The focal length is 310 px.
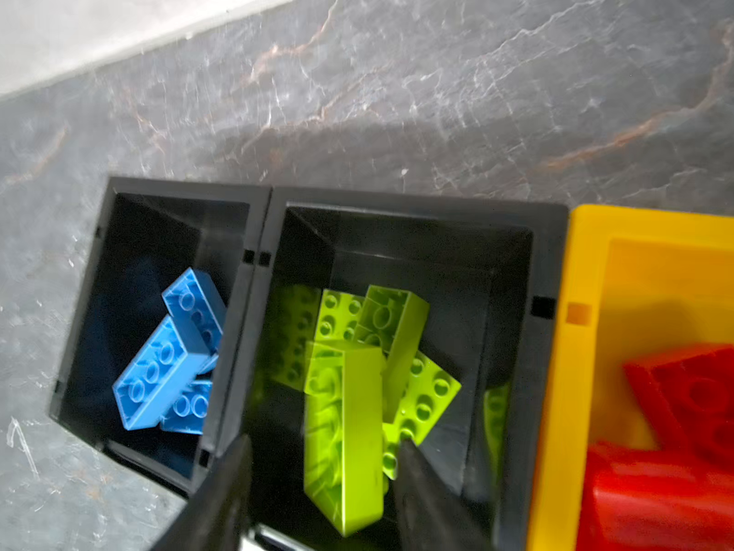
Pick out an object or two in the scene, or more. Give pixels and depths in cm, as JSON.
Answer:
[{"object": "blurry green brick", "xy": [343, 405], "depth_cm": 14.2}]

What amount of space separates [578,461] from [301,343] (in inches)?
4.96

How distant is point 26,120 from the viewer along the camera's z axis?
0.338 meters

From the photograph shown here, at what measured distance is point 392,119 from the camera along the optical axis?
22.4cm

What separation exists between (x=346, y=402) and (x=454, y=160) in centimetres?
15.6

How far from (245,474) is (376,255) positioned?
14.5cm

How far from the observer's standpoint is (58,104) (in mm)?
325

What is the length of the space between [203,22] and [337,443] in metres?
0.374

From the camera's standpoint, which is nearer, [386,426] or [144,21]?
[386,426]

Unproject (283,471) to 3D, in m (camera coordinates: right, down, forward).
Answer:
(-0.051, 0.110, 0.179)

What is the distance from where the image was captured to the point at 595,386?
171 mm

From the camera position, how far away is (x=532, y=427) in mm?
108

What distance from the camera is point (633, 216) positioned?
11.1cm

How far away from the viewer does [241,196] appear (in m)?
0.146

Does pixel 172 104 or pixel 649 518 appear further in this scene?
pixel 172 104

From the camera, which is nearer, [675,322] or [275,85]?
[675,322]

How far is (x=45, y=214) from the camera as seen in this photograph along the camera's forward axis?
0.301 meters

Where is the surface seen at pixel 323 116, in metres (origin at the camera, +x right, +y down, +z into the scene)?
(-0.035, -0.115, 0.237)
